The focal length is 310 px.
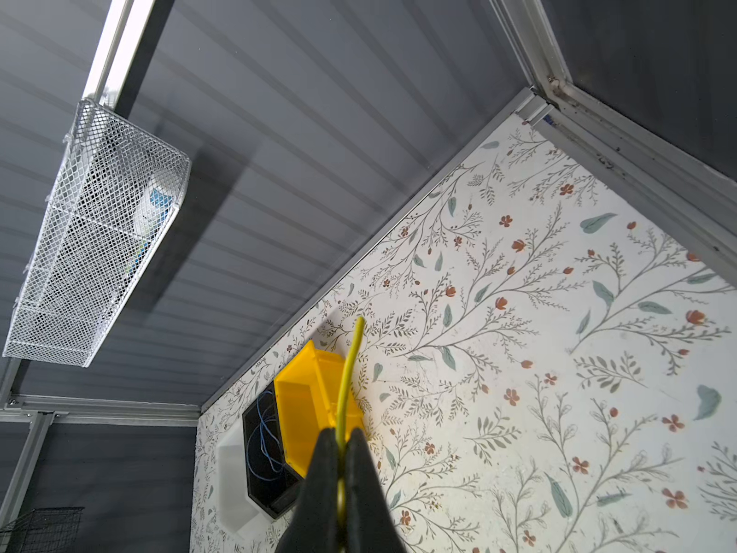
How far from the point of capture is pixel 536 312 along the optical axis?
1.259 feet

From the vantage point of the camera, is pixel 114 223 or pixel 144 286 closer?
pixel 114 223

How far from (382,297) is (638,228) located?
0.345 metres

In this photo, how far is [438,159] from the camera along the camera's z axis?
0.558 metres

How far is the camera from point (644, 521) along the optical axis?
28.5 cm

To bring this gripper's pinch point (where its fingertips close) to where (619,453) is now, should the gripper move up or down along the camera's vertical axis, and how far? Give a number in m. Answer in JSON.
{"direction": "down", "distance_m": 0.102}

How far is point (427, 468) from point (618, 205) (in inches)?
14.52

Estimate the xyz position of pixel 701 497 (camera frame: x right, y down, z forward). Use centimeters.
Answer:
(25.9, 16.1, 26.9)

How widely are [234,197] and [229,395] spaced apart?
1.914 ft

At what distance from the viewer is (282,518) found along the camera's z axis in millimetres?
572

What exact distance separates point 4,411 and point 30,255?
1.667ft

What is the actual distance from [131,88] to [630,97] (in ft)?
1.920

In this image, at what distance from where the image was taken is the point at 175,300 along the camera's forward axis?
61.9cm

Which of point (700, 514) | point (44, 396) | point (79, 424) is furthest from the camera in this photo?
point (79, 424)

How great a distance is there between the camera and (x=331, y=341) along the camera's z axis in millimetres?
618

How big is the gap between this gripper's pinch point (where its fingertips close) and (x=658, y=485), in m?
0.335

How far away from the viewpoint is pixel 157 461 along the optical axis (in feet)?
2.798

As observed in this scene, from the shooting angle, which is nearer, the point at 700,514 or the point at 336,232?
the point at 700,514

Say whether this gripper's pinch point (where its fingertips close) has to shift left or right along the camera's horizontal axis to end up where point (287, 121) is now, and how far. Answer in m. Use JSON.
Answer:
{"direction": "left", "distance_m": 0.108}

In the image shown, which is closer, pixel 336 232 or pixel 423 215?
pixel 423 215

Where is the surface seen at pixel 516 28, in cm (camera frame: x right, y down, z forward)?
(19.1, -30.3, 41.4)

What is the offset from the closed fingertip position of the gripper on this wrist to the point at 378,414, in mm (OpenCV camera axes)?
(22, 155, 401)

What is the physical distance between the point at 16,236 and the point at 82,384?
1.575 ft

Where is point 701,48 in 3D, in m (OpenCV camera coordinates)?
(0.246, -0.158, 0.248)

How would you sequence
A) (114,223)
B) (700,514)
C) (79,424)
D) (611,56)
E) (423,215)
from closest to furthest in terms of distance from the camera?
(700,514)
(611,56)
(114,223)
(423,215)
(79,424)

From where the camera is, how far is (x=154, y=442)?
0.872 meters

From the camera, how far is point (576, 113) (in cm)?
45.0
